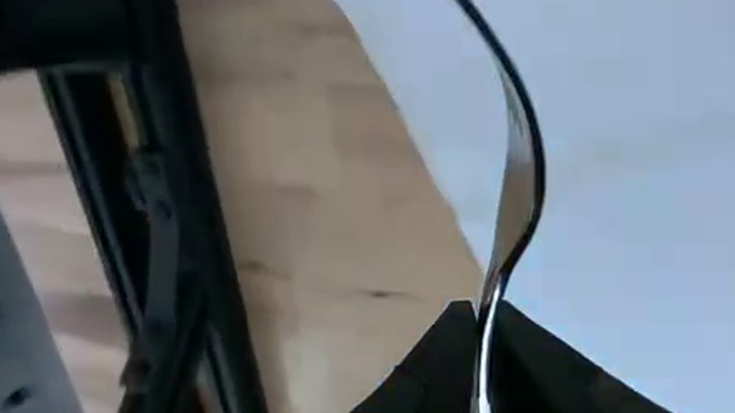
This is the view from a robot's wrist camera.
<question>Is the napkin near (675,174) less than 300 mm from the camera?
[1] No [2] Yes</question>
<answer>2</answer>
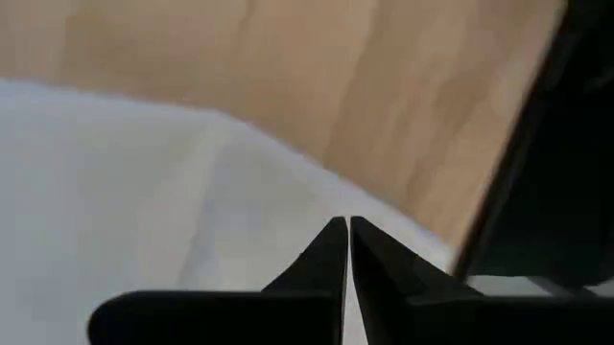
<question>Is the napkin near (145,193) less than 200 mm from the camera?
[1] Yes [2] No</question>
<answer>1</answer>
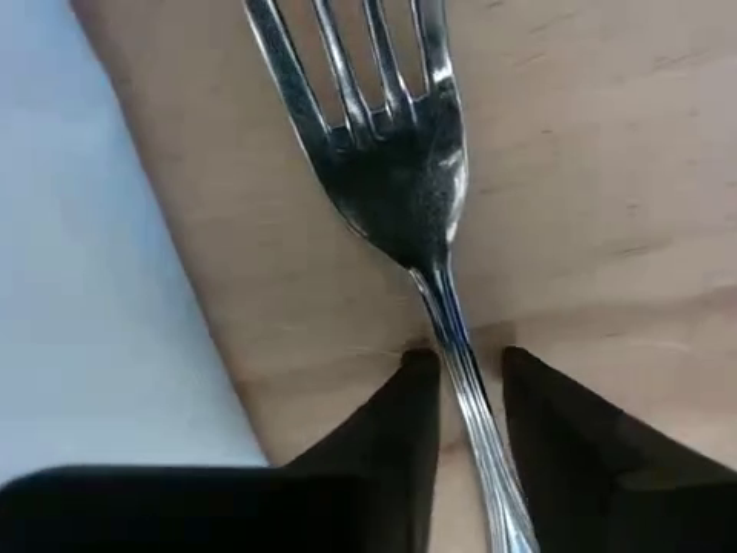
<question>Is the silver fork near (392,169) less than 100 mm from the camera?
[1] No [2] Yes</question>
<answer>2</answer>
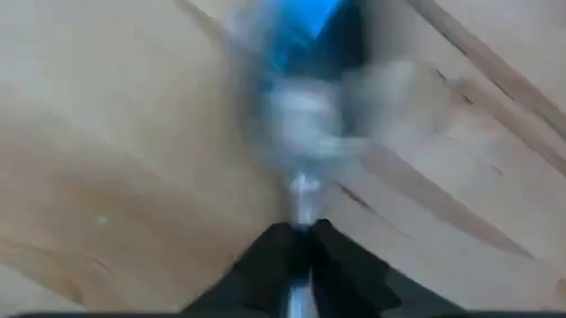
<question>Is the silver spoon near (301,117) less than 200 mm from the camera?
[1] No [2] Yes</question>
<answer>2</answer>
